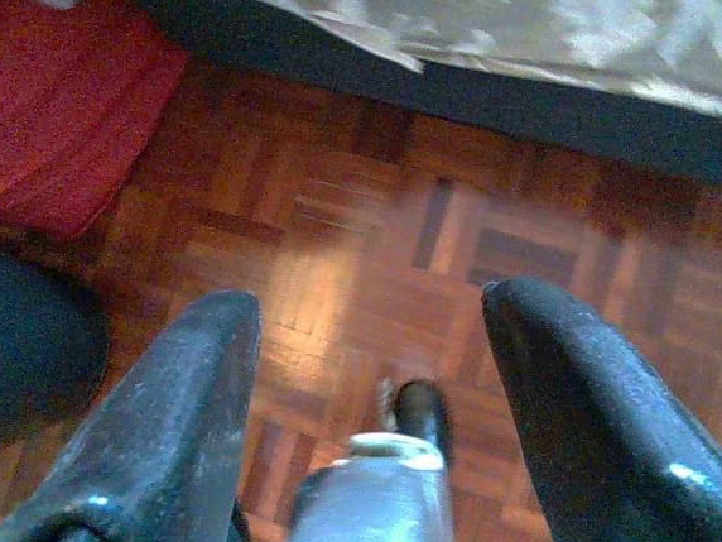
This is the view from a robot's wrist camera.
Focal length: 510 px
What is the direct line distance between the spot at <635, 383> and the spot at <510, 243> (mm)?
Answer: 614mm.
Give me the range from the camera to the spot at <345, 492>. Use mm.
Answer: 243mm.
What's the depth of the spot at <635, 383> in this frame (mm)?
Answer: 62mm.
